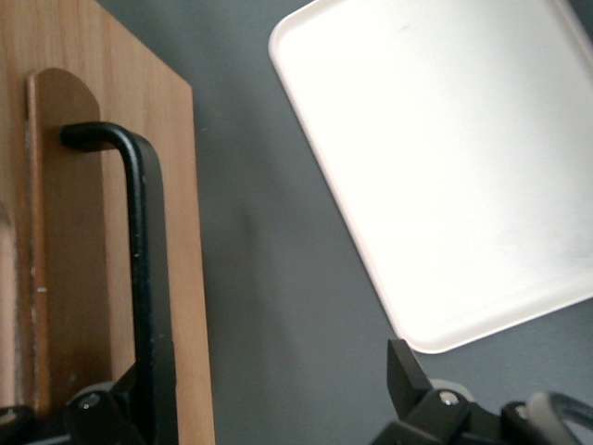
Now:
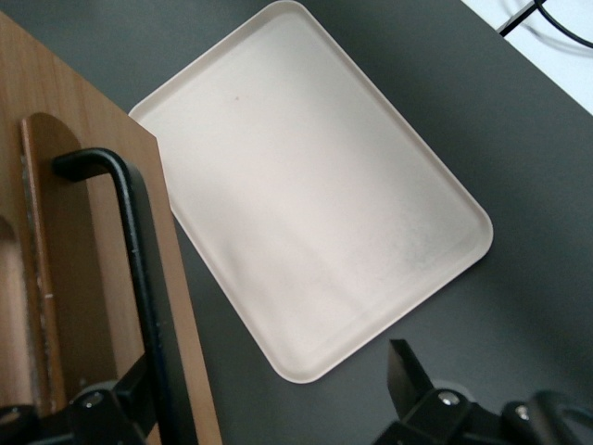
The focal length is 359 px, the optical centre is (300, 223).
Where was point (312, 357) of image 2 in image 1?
[438, 329]
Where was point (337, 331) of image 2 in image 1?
[471, 309]
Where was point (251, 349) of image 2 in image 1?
[373, 307]
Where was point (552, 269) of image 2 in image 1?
out of view
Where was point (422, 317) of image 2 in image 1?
[570, 315]
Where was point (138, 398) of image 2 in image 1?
on the gripper
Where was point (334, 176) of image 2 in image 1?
[505, 142]
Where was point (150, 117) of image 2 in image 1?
[299, 33]
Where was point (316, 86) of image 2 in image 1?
[505, 30]
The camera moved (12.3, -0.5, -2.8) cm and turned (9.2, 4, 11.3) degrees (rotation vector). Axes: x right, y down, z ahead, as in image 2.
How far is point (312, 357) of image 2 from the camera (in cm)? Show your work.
In image 1: (438, 329)
Lens distortion: small
Corrected for the turn = (438, 329) rotated by (-9.2, -4, -11.3) degrees = (441, 363)
Disparity in x = 441 - 312 = 129 px
Pixels from centre = 441 - 300 = 141 px
Depth = (focal length * move right - pixels from centre * move ahead) / disparity = (359 * 12.3 - 141 * (-2.8)) / 129 = (4415.7 - (-394.8)) / 129 = 4810.5 / 129 = 37.3 cm
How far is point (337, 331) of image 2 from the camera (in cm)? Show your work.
In image 1: (471, 309)
Lens distortion: small
Corrected for the turn = (471, 309) rotated by (-9.2, -4, -11.3) degrees = (467, 335)
Disparity in x = 467 - 337 = 130 px
Pixels from centre = 467 - 300 = 167 px
Depth = (focal length * move right - pixels from centre * move ahead) / disparity = (359 * 12.3 - 167 * (-2.8)) / 130 = (4415.7 - (-467.6)) / 130 = 4883.3 / 130 = 37.6 cm
